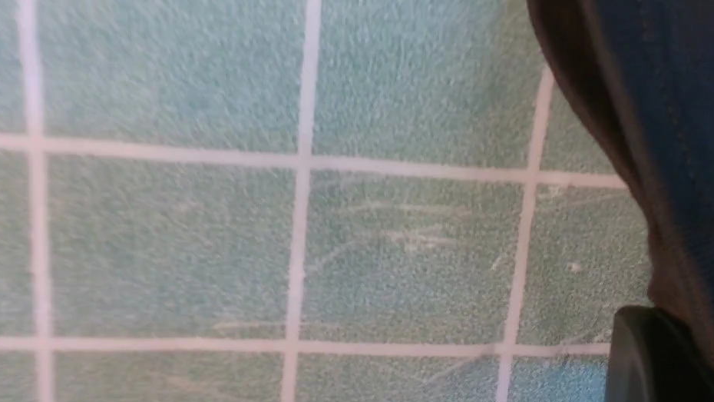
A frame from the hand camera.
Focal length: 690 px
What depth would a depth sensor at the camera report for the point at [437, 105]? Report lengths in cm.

13.8cm

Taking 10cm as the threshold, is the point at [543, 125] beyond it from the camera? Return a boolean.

true

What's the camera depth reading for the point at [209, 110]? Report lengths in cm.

13.3cm

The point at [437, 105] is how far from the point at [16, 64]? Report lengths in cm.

7.7cm

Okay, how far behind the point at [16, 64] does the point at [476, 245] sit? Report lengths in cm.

2.0cm

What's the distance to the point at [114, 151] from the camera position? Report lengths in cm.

13.4cm

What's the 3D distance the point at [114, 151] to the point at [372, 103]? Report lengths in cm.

4.9cm

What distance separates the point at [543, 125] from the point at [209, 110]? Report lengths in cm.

6.7cm

